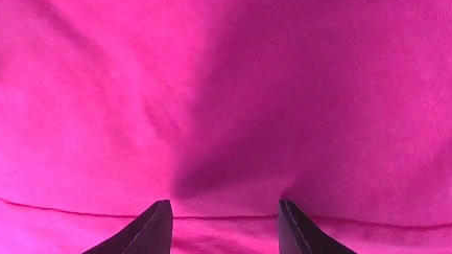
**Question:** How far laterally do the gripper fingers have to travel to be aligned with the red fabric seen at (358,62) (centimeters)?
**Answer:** right 3.9cm

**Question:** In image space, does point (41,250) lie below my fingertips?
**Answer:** yes

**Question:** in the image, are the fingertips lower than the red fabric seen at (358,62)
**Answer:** yes

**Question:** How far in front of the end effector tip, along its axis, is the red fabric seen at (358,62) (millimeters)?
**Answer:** about 11mm

